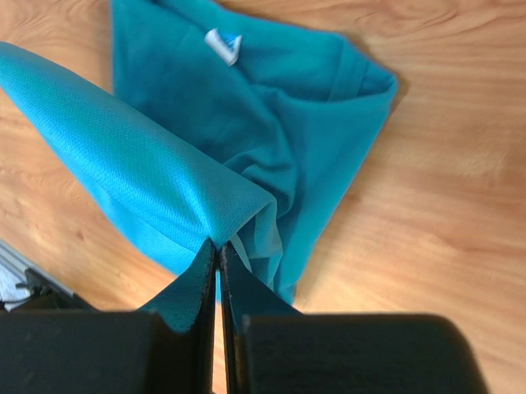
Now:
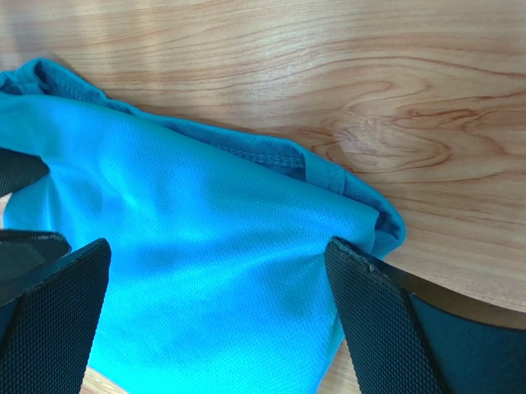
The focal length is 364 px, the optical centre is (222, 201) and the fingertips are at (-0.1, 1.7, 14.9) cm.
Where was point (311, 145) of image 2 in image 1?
[355, 18]
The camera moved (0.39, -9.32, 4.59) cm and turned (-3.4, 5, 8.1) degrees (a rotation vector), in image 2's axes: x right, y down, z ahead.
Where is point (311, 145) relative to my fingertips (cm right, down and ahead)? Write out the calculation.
Same point in image 1: (355, 18)
Lens distortion: small
Corrected for the turn = (355, 18) rotated by (3.4, -5, -8.1) degrees = (295, -20)
Parallax in y = -20 − 145 = -165 px
Pixels from centre = -20 − 201 = -221 px
Depth = (focal length × move down − pixels from centre × move ahead) / parallax = (364 × (-9.32) − (-221) × 4.59) / (-165) = (-3392.48 − (-1014.39)) / (-165) = -2378.09 / (-165) = 14.4 cm
Right of the camera = (x − centre x) × depth / focal length = (311 − 222) × 14.4 / 364 = 3.5 cm
Down from the camera = (y − centre y) × depth / focal length = (145 − 201) × 14.4 / 364 = -2.2 cm
Offset = (right, down, depth) − fingertips = (3.5, -2.2, 14.4) − (-0.1, 1.7, 14.9) = (3.6, -3.9, -0.5) cm
Between the fingers? no
